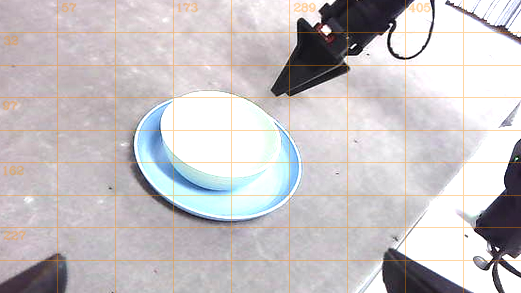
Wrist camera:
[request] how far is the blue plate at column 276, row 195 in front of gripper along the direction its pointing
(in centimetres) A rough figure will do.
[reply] 34 cm.
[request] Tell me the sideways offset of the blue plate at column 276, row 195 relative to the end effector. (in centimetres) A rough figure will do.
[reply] 6 cm right.
